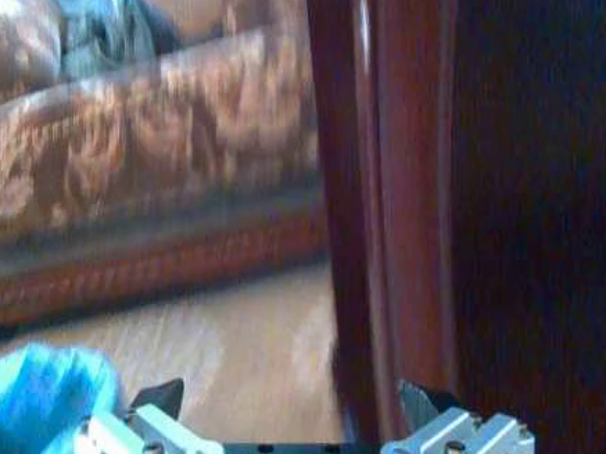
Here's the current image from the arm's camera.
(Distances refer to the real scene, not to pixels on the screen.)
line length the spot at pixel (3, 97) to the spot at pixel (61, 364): 0.721 m.
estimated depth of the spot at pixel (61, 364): 0.571 m.
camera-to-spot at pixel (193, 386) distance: 0.940 m.
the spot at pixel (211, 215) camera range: 1.102 m.
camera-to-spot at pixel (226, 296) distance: 1.201 m.
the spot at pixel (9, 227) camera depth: 0.959 m.
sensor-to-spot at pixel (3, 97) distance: 1.038 m.
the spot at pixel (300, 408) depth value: 0.858 m.
